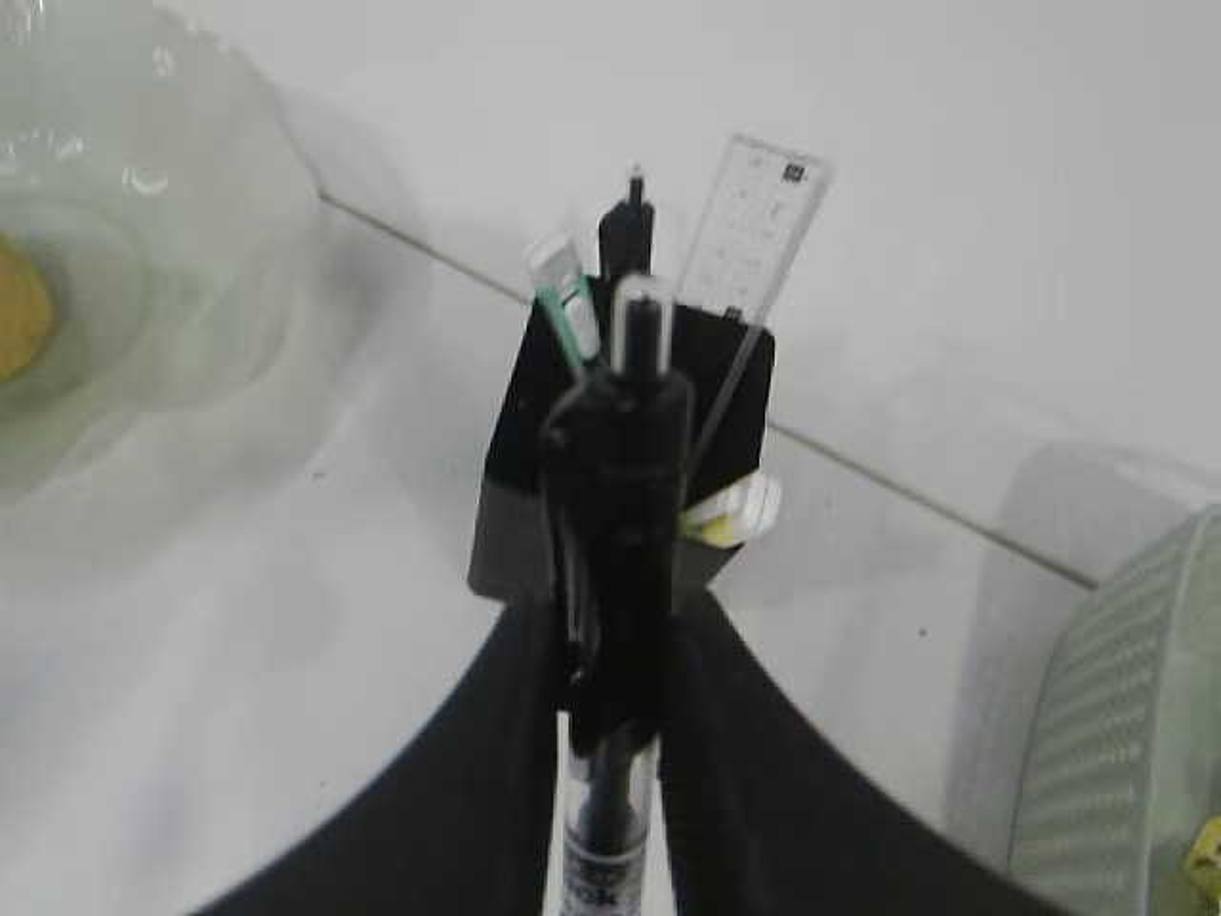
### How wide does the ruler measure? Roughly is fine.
3 cm

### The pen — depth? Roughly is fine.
10 cm

